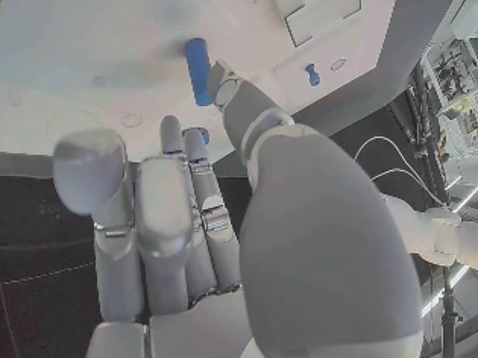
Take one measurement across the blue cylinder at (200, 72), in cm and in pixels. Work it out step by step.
True size ≈ 4.4 cm
Opposite edges: (194, 38), (206, 105)
Apparent size = √((206 − 194)² + (105 − 38)²) = 68 px
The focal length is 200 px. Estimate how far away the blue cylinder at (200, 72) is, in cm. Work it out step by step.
Distance from the camera = focal length × true size / apparent size = 200 × 4.4 / 68 = 12.9 cm
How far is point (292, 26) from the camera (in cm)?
14.1
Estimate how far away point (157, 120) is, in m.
0.214
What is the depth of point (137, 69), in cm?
14.1
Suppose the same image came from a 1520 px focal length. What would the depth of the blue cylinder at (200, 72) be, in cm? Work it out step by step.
Distance from the camera = focal length × true size / apparent size = 1520 × 4.4 / 68 = 98.4 cm
